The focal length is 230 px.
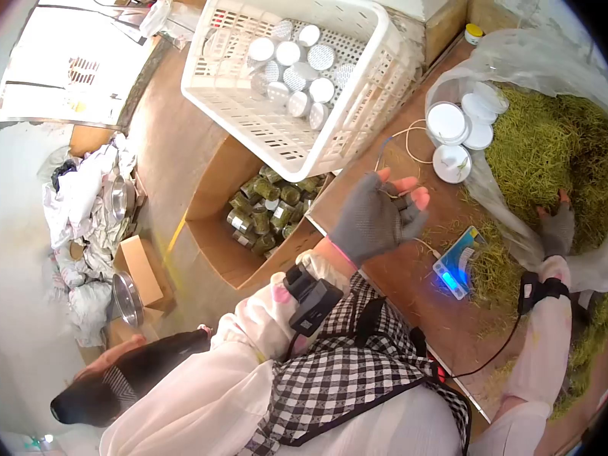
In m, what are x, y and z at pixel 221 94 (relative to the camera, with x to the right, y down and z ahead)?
(-0.257, -0.430, 0.627)

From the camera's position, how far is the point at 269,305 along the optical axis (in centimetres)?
27.5

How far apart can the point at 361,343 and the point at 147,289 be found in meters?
2.102

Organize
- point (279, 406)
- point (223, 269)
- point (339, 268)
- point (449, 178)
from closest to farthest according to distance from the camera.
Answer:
point (279, 406) → point (339, 268) → point (449, 178) → point (223, 269)

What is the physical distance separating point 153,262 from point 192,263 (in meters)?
0.756

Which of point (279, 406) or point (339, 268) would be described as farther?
point (339, 268)

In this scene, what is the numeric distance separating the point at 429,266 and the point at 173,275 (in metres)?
2.202

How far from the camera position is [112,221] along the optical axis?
210.7cm

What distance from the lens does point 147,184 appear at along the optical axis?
214.7 centimetres

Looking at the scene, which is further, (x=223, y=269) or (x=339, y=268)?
(x=223, y=269)

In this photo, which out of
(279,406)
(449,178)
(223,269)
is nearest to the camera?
(279,406)

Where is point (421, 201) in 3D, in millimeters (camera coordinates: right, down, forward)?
(163, -37, 293)

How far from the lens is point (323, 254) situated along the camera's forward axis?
0.973 feet

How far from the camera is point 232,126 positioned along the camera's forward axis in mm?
475

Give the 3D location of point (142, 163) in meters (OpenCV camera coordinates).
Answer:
(-1.888, -0.779, 2.199)

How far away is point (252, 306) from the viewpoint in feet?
0.923

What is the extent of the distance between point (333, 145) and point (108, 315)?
5573mm

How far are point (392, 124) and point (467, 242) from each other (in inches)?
11.85

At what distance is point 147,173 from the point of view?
2.121 m

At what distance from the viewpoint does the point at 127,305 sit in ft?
6.159

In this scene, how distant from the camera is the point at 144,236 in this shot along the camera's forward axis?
2312 millimetres

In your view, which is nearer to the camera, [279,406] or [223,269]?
[279,406]

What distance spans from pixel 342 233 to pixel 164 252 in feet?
7.449
